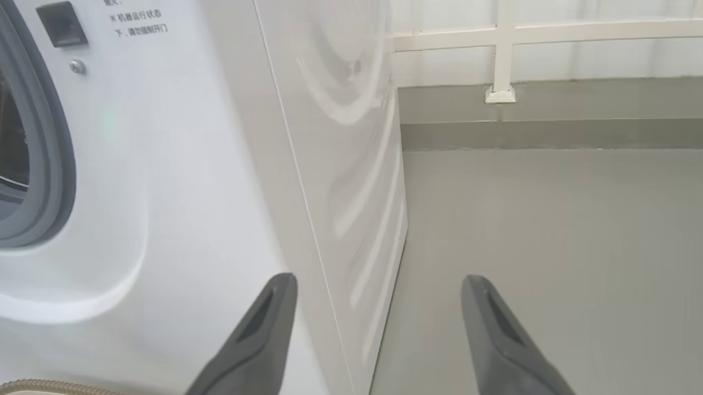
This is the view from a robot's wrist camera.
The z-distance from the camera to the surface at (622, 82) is 1.066 metres.
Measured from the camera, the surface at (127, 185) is 0.294 metres away.
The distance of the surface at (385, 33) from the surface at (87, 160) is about 0.407 metres.
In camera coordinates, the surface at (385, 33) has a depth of 0.577 metres.
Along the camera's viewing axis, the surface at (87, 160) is 0.295 metres out.
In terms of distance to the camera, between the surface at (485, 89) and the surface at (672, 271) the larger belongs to the surface at (485, 89).
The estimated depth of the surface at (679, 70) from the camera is 1.038 metres.
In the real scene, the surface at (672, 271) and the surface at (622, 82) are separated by 0.640 metres, point to point.
